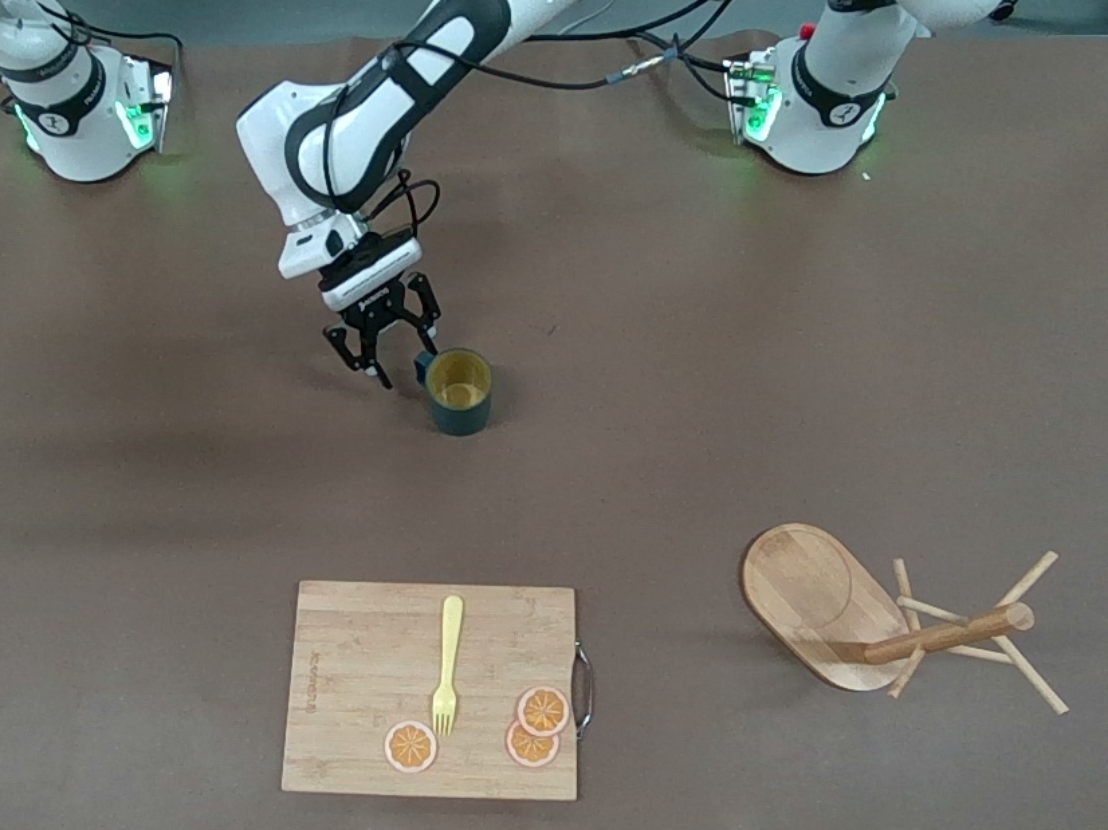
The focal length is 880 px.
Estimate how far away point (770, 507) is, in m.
1.10
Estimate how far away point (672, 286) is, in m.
1.22
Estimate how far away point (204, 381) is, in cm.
118.1
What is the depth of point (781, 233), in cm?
124.2
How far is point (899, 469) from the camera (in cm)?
111.7
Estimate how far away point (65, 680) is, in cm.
104.4
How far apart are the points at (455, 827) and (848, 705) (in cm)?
47.0
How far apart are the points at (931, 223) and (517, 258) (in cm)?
58.7
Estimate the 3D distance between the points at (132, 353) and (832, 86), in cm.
98.4
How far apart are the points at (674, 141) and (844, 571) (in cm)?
66.5
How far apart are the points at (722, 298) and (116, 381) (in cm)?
82.6
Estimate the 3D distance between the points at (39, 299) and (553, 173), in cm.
74.8
